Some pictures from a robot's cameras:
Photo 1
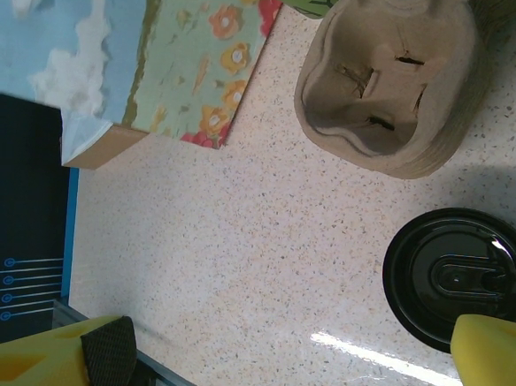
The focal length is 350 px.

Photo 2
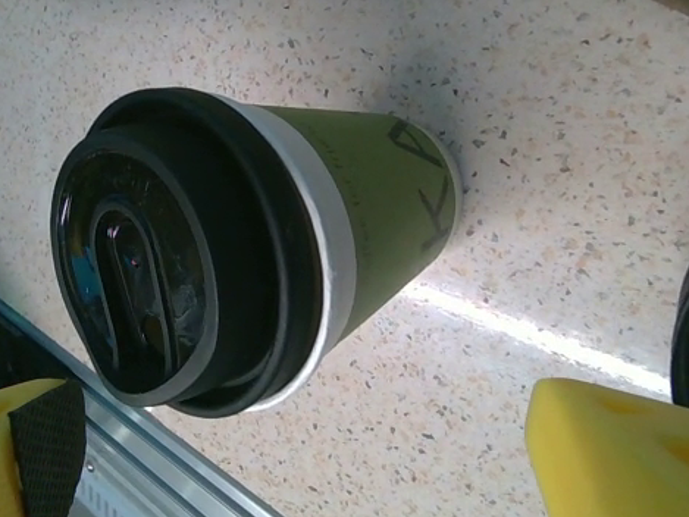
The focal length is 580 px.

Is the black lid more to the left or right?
left
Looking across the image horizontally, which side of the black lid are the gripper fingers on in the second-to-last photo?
left
